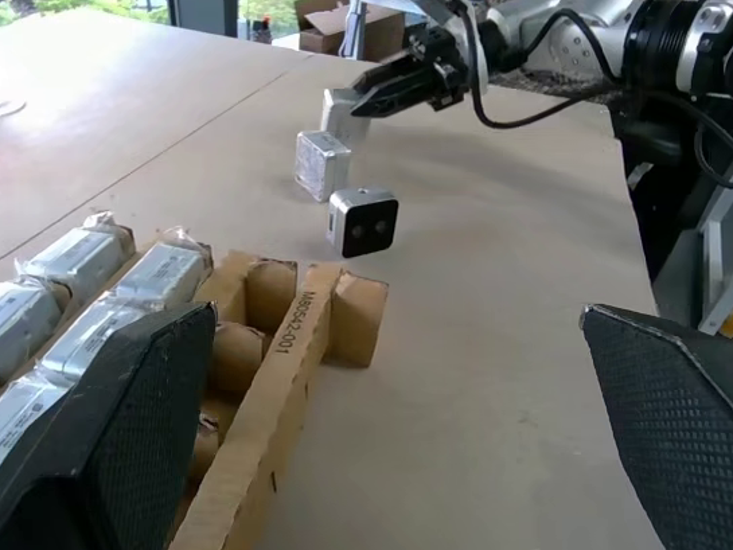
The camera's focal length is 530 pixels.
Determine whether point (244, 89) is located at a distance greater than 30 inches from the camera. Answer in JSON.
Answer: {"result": false}
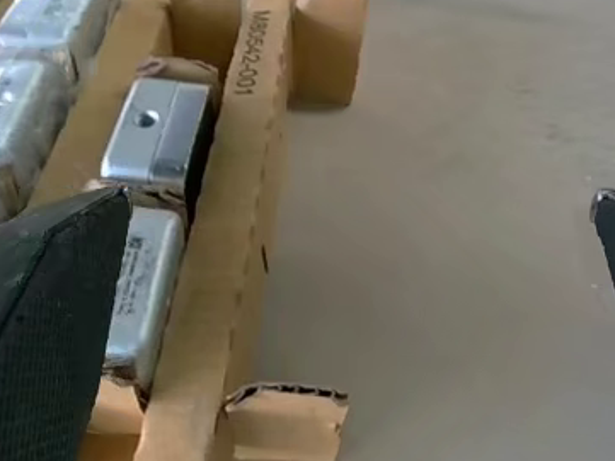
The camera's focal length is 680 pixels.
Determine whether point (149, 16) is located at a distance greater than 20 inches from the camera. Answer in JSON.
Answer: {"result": false}
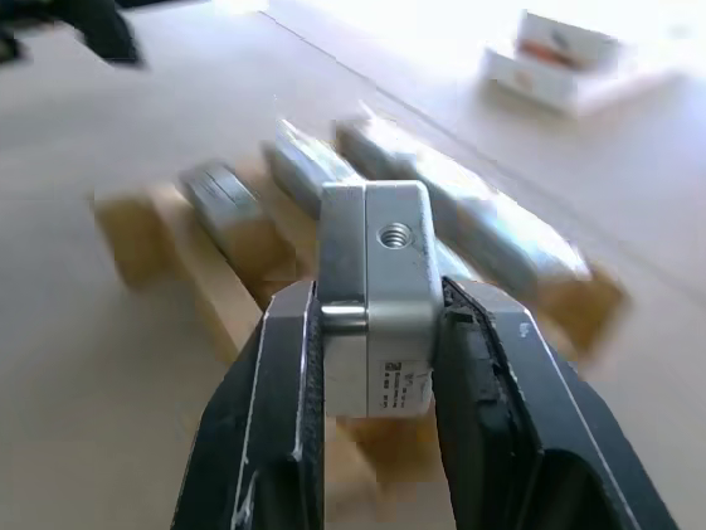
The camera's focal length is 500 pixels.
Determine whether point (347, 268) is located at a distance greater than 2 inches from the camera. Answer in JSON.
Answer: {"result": true}
